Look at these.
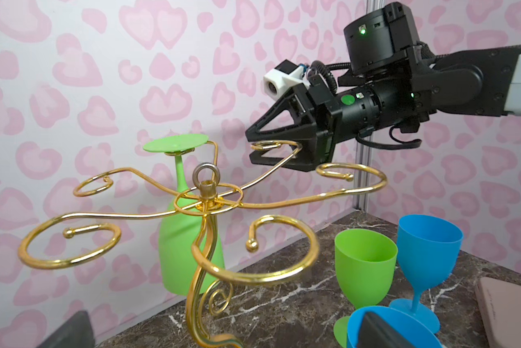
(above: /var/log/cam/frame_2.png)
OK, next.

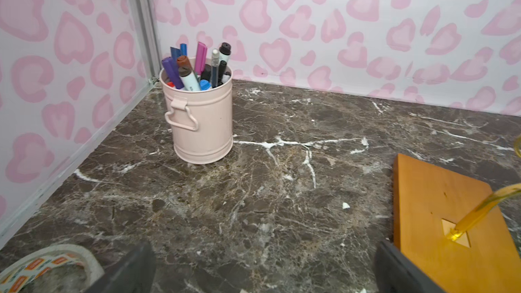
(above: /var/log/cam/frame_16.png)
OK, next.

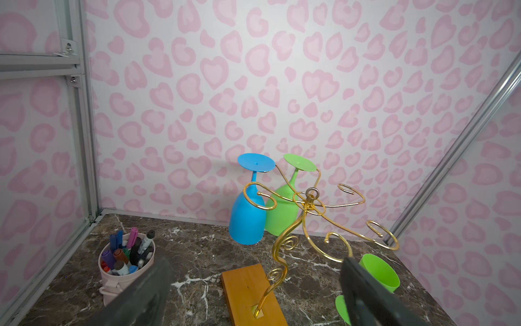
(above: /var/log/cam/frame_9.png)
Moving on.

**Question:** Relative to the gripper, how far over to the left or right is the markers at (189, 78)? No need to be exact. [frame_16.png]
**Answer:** Estimate: 0.08 metres to the left.

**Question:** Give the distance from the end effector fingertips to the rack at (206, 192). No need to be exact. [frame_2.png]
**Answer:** Roughly 0.12 metres.

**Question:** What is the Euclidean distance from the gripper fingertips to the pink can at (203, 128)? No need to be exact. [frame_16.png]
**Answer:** The gap is 0.22 metres.

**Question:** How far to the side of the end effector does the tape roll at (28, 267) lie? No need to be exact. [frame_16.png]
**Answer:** It comes to 0.21 metres to the left.

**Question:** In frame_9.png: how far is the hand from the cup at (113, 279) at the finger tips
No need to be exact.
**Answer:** 0.37 metres from the fingertips.

